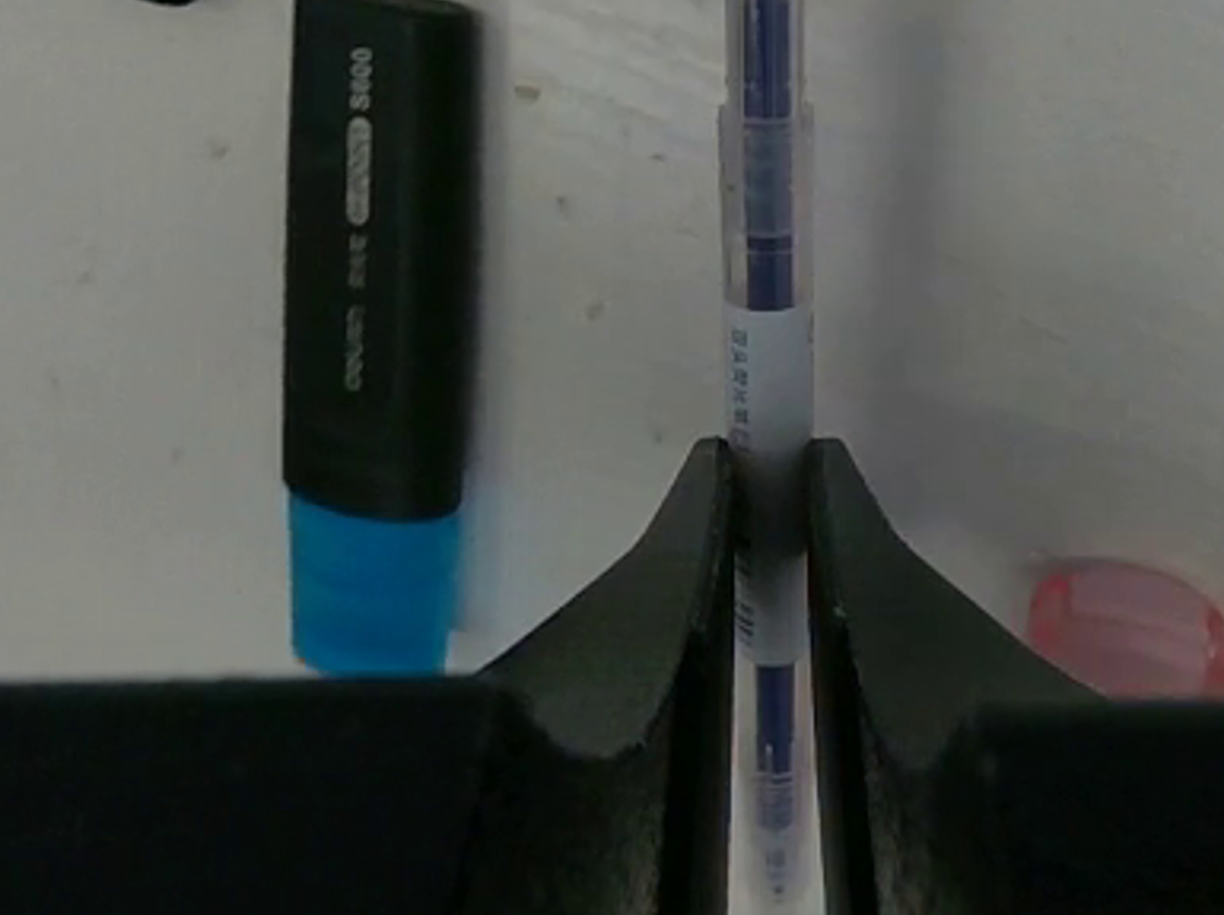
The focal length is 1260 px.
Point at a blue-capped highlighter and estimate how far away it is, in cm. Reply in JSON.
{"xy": [386, 68], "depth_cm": 15.6}
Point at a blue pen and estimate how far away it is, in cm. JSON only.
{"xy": [767, 119], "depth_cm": 12.8}
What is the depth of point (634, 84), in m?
0.163
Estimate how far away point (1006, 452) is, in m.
0.169
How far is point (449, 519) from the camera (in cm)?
18.5
